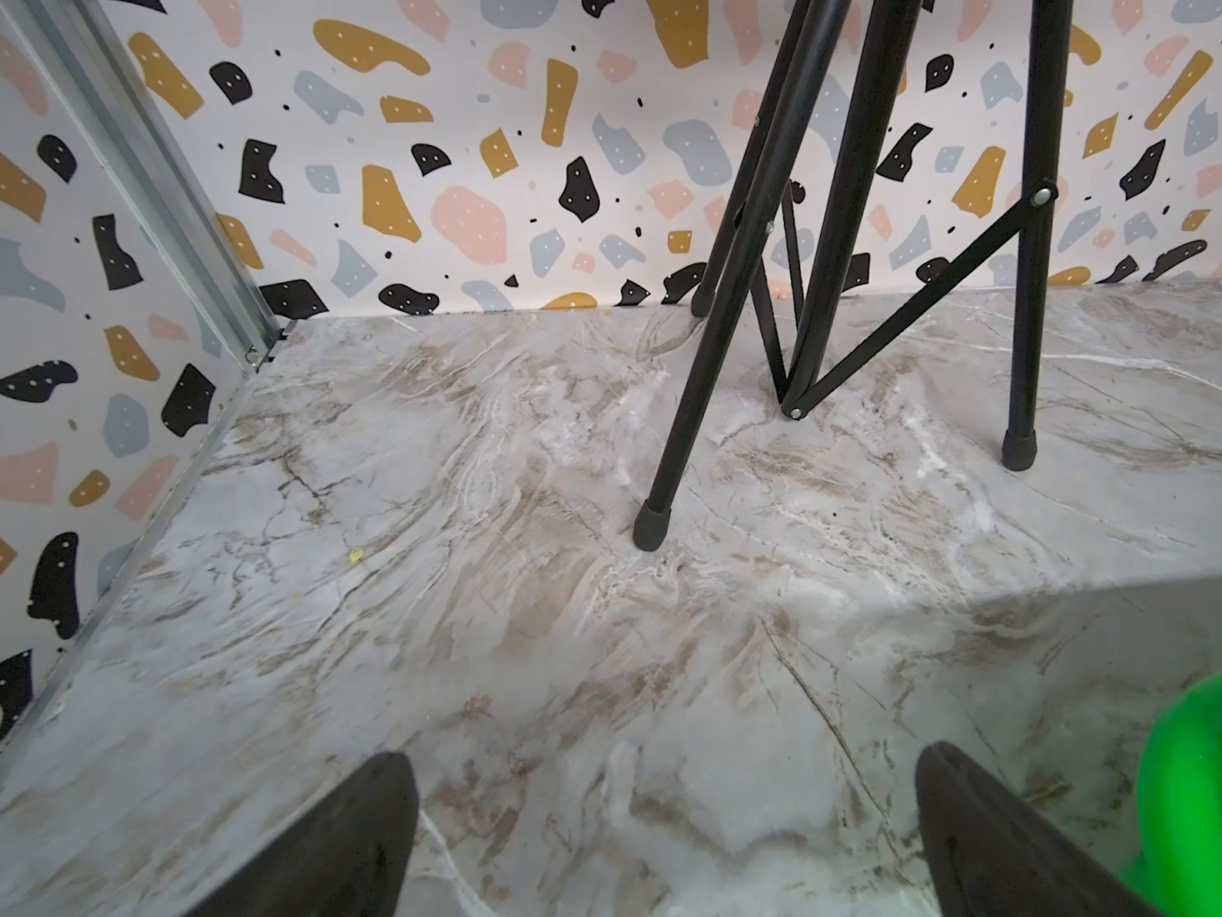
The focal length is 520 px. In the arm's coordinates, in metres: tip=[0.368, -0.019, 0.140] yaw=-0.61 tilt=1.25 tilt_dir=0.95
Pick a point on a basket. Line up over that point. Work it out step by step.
Basket: pixel (1180, 735)
Going straight down, the gripper lands at: (654, 897)
Error right in the picture ≈ 0.137 m
Error up in the picture ≈ 0.019 m
Picture right, in the arm's axes = (cos(yaw), sin(yaw)) = (cos(-0.61), sin(-0.61)) = (0.820, -0.573)
Picture up, in the arm's axes = (-sin(yaw), cos(yaw)) = (0.573, 0.820)
Move = error right · picture right + error up · picture up = 0.137 · (0.820, -0.573) + 0.019 · (0.573, 0.820) = (0.123, -0.063) m
Goal = tip + move = (0.368, -0.019) + (0.123, -0.063) = (0.491, -0.082) m
Length of the move = √(0.123² + (-0.063)²) = 0.138 m
Lined up to begin with (within 0.02 m)? 0.138 ≥ 0.02, so no
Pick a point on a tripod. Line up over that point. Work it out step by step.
Tripod: pixel (677, 446)
Going straight down, the gripper lands at: (654, 897)
Error right in the picture ≈ 0.009 m
Error up in the picture ≈ 0.153 m
Picture right, in the arm's axes = (cos(yaw), sin(yaw)) = (cos(-0.61), sin(-0.61)) = (0.820, -0.573)
Picture up, in the arm's axes = (-sin(yaw), cos(yaw)) = (0.573, 0.820)
Move = error right · picture right + error up · picture up = 0.009 · (0.820, -0.573) + 0.153 · (0.573, 0.820) = (0.095, 0.120) m
Goal = tip + move = (0.368, -0.019) + (0.095, 0.120) = (0.463, 0.101) m
Length of the move = √(0.095² + 0.120²) = 0.153 m
Lined up to begin with (within 0.02 m)? 0.153 ≥ 0.02, so no
